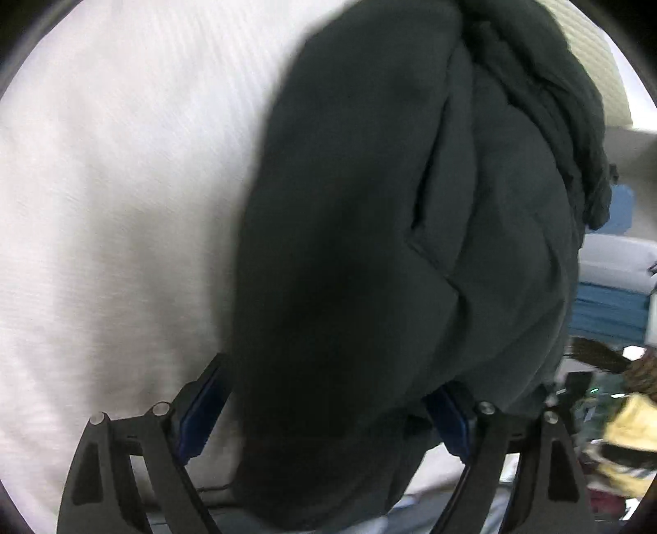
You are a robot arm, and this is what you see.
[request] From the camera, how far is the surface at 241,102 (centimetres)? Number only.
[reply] 8.5
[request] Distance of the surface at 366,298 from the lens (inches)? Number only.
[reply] 3.5
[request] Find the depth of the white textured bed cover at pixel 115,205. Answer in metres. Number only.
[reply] 0.069
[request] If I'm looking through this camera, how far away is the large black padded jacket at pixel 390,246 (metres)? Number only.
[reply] 0.087
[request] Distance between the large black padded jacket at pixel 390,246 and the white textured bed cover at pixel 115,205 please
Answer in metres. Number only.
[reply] 0.108
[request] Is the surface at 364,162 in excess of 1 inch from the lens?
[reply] yes
